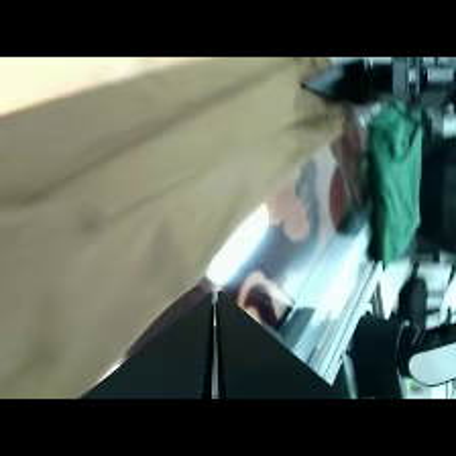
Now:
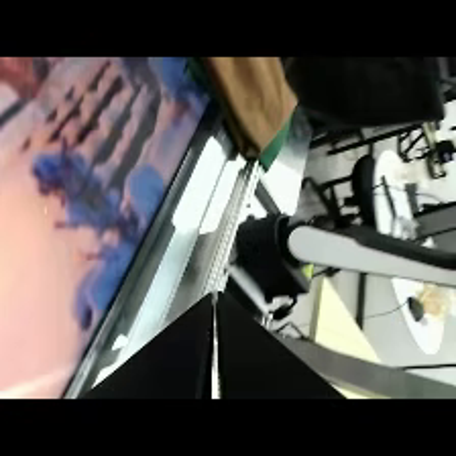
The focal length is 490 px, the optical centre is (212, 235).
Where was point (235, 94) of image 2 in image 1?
[388, 199]
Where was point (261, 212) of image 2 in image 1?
[370, 310]
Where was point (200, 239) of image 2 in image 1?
[328, 320]
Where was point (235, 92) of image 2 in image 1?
[389, 198]
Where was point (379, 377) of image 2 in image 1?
out of view
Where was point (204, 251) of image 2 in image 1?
[327, 332]
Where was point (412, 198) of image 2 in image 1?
out of view
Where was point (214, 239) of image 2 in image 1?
[336, 323]
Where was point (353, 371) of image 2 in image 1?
out of view
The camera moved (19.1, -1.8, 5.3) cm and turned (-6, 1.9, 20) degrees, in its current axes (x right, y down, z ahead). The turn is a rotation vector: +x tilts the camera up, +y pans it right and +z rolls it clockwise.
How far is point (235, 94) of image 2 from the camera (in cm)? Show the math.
In image 1: (388, 199)
Lens distortion: small
Without the rotation = (388, 199) rotated by (6, -1.9, -20) degrees = (341, 92)
Disparity in x = 341 - 235 = 106 px
Pixels from centre = 341 - 212 = 129 px
Depth = (focal length * move right - pixels from centre * move ahead) / disparity = (490 * 19.1 - 129 * 5.3) / 106 = (9359 - 683.7) / 106 = 8675.3 / 106 = 81.8 cm
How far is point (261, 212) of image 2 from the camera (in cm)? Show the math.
In image 1: (370, 310)
Lens distortion: small
Without the rotation = (370, 310) rotated by (6, -1.9, -20) degrees = (359, 204)
Disparity in x = 359 - 261 = 98 px
Pixels from centre = 359 - 212 = 147 px
Depth = (focal length * move right - pixels from centre * move ahead) / disparity = (490 * 19.1 - 147 * 5.3) / 98 = (9359 - 779.1) / 98 = 8579.9 / 98 = 87.5 cm
